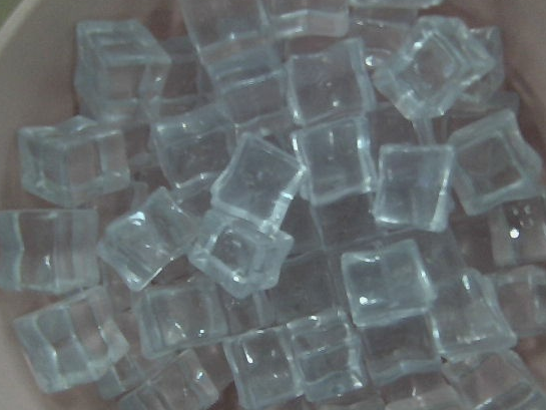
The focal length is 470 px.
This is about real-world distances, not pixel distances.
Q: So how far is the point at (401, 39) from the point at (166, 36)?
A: About 7.2cm
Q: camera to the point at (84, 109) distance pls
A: About 14.0cm
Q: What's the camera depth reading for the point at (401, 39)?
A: About 14.1cm
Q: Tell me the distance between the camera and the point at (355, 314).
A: About 14.5cm
